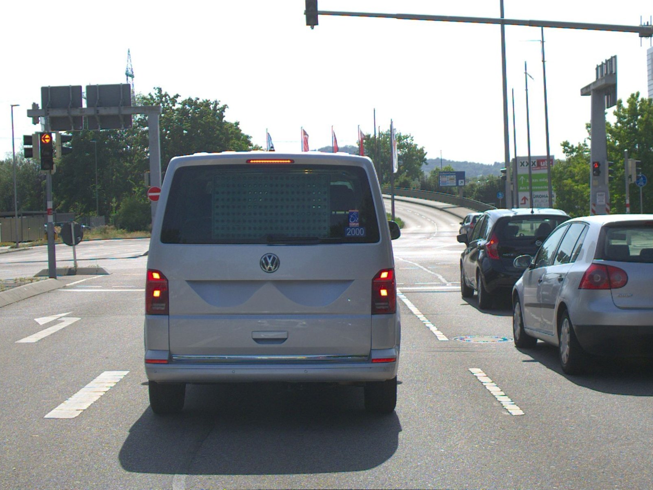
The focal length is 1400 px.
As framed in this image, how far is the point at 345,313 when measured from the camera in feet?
32.2

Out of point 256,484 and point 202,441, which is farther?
point 202,441

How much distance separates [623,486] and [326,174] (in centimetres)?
322

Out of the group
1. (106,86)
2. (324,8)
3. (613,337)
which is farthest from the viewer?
(106,86)

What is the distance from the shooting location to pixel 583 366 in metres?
12.8

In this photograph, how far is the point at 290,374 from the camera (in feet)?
31.9

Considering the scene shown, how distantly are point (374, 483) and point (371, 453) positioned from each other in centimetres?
105

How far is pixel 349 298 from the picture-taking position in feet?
32.2

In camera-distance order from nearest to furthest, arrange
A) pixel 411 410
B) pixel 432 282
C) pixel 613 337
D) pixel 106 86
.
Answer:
1. pixel 411 410
2. pixel 613 337
3. pixel 432 282
4. pixel 106 86

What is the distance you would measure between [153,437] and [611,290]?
4.80 m

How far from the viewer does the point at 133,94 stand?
56803 millimetres

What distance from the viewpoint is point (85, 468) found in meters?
8.40

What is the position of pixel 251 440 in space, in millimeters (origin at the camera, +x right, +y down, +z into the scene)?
(-508, 1305, 9426)

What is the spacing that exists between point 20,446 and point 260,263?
6.70ft

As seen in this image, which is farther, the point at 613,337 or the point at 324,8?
the point at 324,8

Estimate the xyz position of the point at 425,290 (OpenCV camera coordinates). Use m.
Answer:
(1.80, 0.82, 25.46)

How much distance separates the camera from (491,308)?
21.4 metres

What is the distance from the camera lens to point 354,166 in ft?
32.7

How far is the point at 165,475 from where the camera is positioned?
26.8 feet

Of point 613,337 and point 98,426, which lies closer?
point 98,426

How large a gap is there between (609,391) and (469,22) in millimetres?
19606

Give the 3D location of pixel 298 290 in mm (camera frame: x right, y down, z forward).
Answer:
(-198, 317, 9846)

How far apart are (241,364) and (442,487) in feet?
7.83
